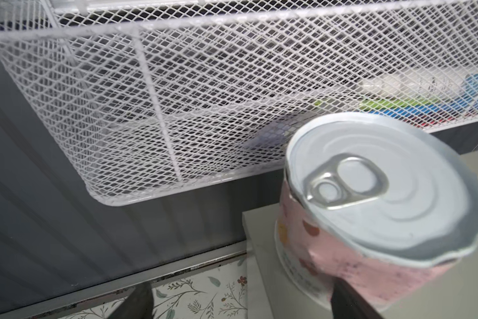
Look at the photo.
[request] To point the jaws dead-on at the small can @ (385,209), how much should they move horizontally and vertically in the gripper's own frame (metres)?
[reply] right by 0.055 metres, then up by 0.037 metres
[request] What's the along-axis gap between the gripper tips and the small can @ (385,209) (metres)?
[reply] 0.006 metres
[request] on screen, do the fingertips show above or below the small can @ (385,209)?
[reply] below
